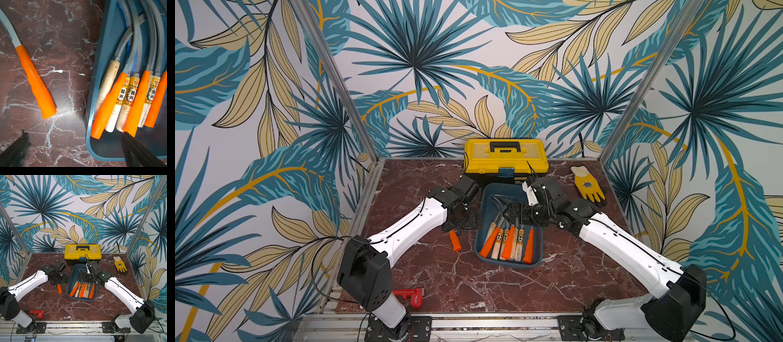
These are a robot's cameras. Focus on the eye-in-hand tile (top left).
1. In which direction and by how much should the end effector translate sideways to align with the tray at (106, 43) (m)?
right 0.044 meters
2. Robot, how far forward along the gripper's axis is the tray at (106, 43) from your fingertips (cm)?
around 8.4 centimeters
